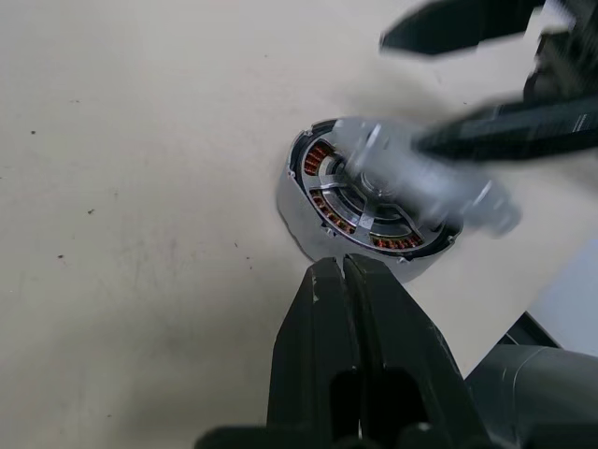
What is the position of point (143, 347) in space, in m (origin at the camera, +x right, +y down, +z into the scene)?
(-0.051, 0.040, 0.120)

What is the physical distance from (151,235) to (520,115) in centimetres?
13.8

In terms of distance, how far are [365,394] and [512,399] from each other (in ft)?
1.12

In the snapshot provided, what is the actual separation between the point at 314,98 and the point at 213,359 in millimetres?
167

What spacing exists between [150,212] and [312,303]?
101mm

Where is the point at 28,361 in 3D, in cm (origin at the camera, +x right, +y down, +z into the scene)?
(-8.1, 4.1, 10.9)

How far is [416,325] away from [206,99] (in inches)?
6.75

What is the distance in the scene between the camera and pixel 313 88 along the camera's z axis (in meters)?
0.24

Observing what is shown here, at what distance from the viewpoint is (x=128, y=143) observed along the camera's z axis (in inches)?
6.47

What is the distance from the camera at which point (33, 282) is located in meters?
0.12

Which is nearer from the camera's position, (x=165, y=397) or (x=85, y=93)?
(x=165, y=397)

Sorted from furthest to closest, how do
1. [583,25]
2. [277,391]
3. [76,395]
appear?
[583,25] > [76,395] > [277,391]

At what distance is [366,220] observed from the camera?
151 millimetres

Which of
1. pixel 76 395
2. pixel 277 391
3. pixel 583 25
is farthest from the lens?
pixel 583 25

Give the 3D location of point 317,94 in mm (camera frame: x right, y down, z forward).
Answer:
(11, -83, 234)

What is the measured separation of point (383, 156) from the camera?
146 millimetres

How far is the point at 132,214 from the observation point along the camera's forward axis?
0.15 m

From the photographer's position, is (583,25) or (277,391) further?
(583,25)

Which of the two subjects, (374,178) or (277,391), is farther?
(374,178)

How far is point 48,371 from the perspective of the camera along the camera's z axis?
109 millimetres

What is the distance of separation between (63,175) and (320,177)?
0.10 m

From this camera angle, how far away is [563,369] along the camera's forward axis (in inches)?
12.43

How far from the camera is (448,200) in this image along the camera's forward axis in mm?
145
